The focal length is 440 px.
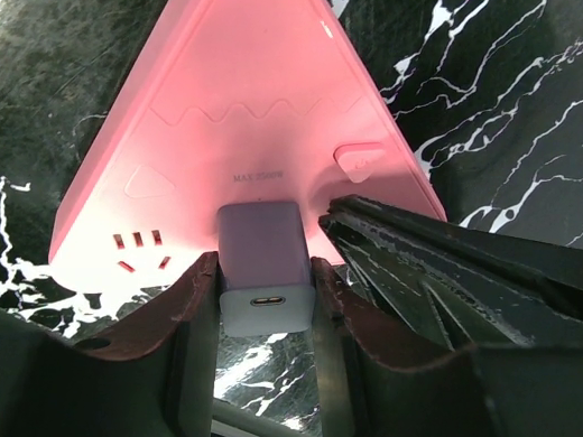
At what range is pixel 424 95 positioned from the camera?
177mm

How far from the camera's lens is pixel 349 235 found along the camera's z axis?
14.0 centimetres

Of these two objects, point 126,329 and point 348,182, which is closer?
point 126,329

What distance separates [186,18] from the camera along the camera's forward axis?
0.10 metres

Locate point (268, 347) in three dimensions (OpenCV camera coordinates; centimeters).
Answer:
(-1.3, 7.4, 25.2)

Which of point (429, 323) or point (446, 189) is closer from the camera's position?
point (429, 323)

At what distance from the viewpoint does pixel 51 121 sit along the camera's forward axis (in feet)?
0.49

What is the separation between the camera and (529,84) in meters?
0.19

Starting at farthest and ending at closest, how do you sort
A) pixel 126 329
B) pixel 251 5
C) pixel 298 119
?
pixel 298 119, pixel 251 5, pixel 126 329

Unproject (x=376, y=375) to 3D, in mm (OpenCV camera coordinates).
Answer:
(13, 23, 66)

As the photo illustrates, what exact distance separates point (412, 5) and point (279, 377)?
216 millimetres

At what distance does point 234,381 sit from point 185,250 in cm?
13.8

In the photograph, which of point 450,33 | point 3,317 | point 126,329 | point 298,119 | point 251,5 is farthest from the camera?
point 3,317

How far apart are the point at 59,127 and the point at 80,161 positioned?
0.59 inches

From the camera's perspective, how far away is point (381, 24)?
0.16 metres

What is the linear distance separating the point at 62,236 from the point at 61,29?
2.65 inches

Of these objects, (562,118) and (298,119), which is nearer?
(298,119)

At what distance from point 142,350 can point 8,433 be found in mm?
35

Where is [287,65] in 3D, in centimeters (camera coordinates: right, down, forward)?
(-0.1, -3.9, 11.0)

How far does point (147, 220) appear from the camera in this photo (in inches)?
5.66

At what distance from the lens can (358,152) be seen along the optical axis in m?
0.13

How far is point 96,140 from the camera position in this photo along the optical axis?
0.14 meters

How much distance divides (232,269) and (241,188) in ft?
0.09
